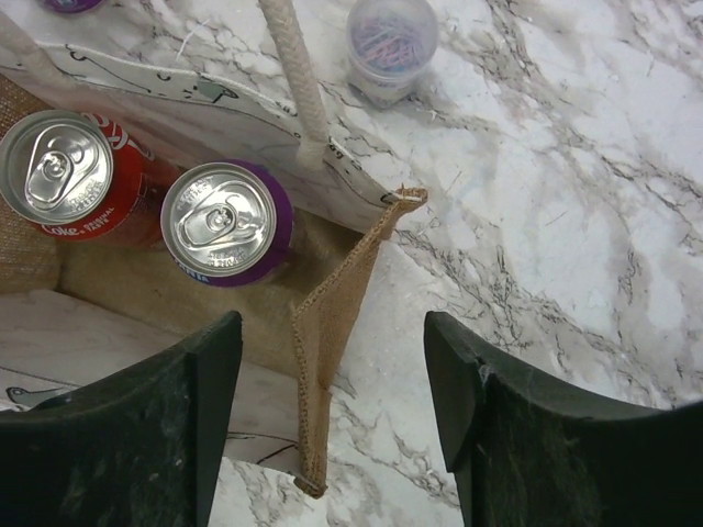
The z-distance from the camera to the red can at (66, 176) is 20 cm.
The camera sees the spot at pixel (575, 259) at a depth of 33 cm.
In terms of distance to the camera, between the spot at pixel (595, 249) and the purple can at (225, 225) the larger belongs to the spot at pixel (595, 249).
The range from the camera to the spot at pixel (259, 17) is 32 cm.
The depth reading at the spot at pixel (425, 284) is 32 cm.
